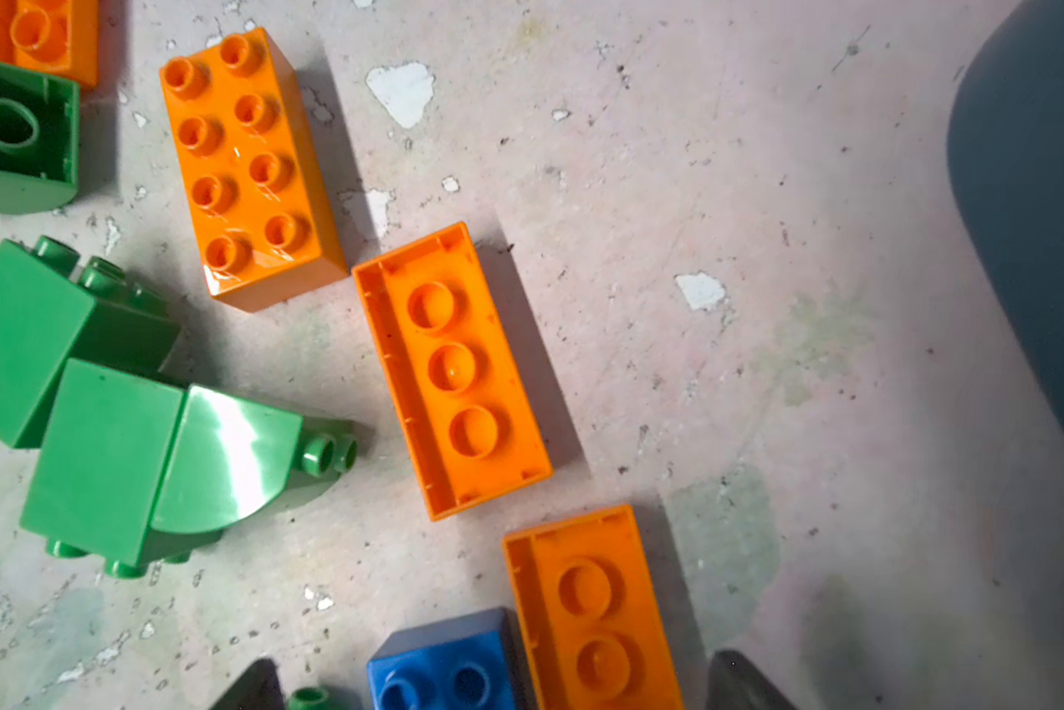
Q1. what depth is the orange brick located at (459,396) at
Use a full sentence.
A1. Relative to the camera, the orange brick located at (459,396) sits at a depth of 14.6 centimetres.

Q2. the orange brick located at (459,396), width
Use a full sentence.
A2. To fit around the orange brick located at (459,396), the fingers should spread 3.2 centimetres.

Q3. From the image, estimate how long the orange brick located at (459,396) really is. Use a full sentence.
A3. The length of the orange brick located at (459,396) is about 6.5 centimetres.

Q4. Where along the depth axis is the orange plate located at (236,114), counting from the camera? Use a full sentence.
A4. Along the camera's viewing axis, the orange plate located at (236,114) is 14.8 centimetres out.

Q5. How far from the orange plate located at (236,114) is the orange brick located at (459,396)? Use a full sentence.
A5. The orange brick located at (459,396) and the orange plate located at (236,114) sit about 9.1 centimetres from each other.

